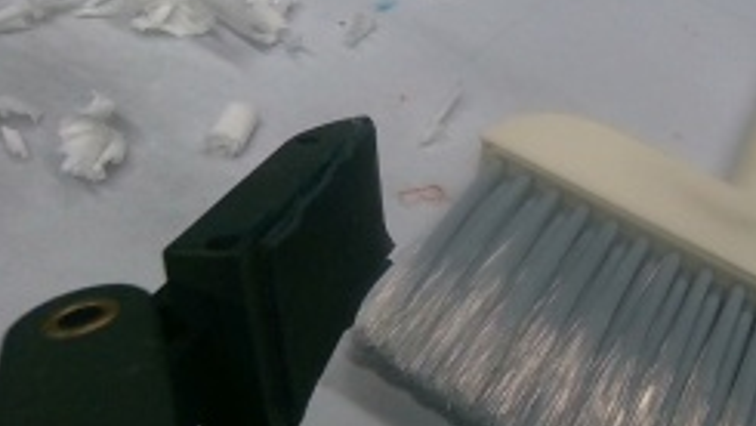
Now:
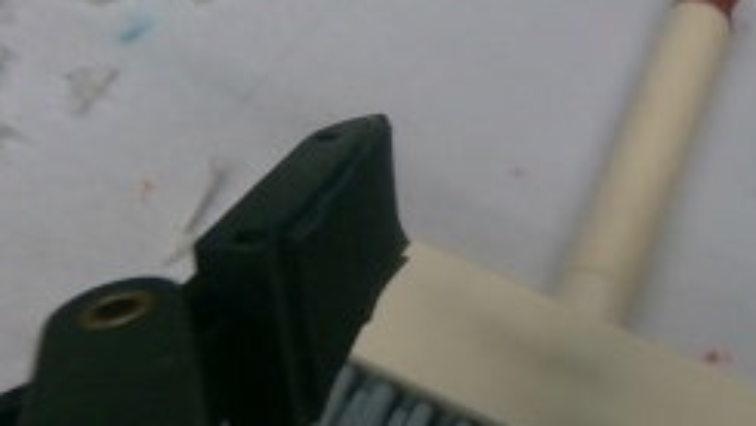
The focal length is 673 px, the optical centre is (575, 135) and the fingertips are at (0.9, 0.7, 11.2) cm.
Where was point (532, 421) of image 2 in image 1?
[729, 253]
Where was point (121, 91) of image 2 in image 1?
[380, 38]
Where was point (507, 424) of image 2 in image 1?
[710, 251]
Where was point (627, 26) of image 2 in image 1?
[751, 58]
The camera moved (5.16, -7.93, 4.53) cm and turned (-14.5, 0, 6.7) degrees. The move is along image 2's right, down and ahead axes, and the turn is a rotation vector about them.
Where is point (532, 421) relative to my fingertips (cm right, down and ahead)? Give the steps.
Same point in image 1: (729, 253)
Lens distortion: small
With the camera's turn undone = (729, 253) rotated by (14.5, 0, -6.7) degrees = (730, 63)
Shift in y = 63 - 421 = -358 px
Pixels from centre = 63 - 135 = -72 px
Depth = (focal length × move down - pixels from centre × move ahead) / shift = (673 × (-7.93) - (-72) × 4.53) / (-358) = (-5336.89 - (-326.16)) / (-358) = -5010.73 / (-358) = 14.0 cm
Right of the camera = (x - centre x) × depth / focal length = (532 - 575) × 14.0 / 673 = -0.9 cm
Down from the camera = (y - centre y) × depth / focal length = (421 - 135) × 14.0 / 673 = 5.9 cm
From the fingertips = (right, down, depth) - fingertips = (-0.9, 5.9, 14.0) - (0.9, 0.7, 11.2) = (-1.8, 5.2, 2.8) cm
Would closing now pinch that exact spot? no
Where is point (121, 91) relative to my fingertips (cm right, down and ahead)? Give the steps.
Same point in image 1: (380, 38)
Lens distortion: small
With the camera's turn undone = (380, 38) rotated by (14.5, 0, -6.7) degrees = (346, -120)
Shift in x = 346 - 121 = 225 px
Pixels from centre = 346 - 575 = -229 px
Depth = (focal length × move right - pixels from centre × move ahead) / shift = (673 × 5.16 - (-229) × 4.53) / 225 = (3472.68 - (-1037.37)) / 225 = 4510.05 / 225 = 20.0 cm
Right of the camera = (x - centre x) × depth / focal length = (121 - 575) × 20.0 / 673 = -13.5 cm
Down from the camera = (y - centre y) × depth / focal length = (91 - 135) × 20.0 / 673 = -1.3 cm
From the fingertips = (right, down, depth) - fingertips = (-13.5, -1.3, 20.0) - (0.9, 0.7, 11.2) = (-14.4, -2.0, 8.8) cm
Would closing now pinch that exact spot? no
